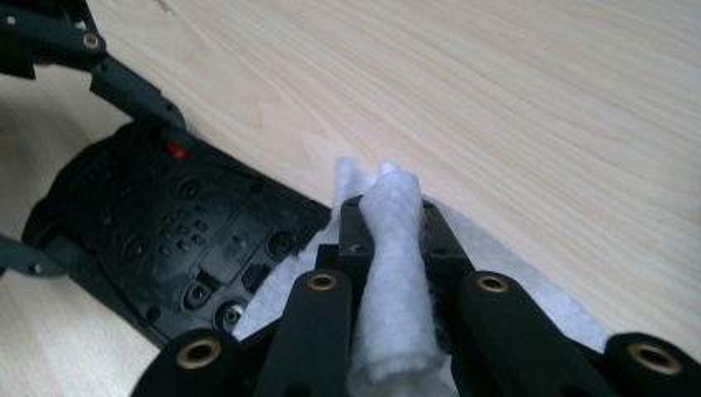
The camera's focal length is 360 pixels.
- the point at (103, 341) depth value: 13.5 centimetres
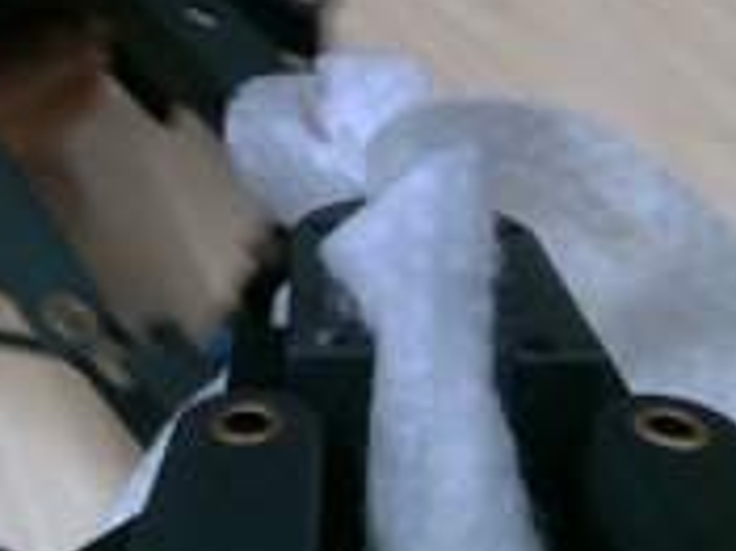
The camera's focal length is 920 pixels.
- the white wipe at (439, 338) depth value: 8.1 centimetres
